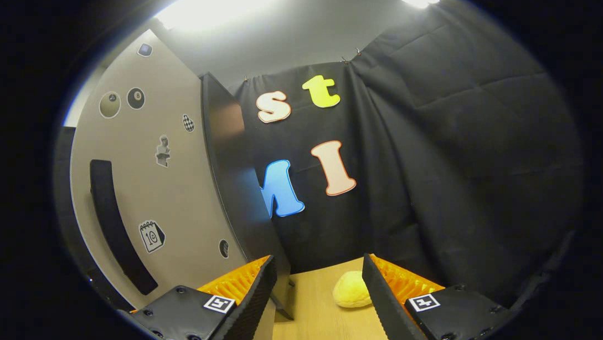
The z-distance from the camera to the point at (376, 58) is 68 centimetres.
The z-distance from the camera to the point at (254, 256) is 38 centimetres.
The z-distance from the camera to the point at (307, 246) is 80 centimetres.
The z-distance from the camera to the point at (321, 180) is 82 centimetres.
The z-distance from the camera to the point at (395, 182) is 71 centimetres.
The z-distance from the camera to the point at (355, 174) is 81 centimetres.
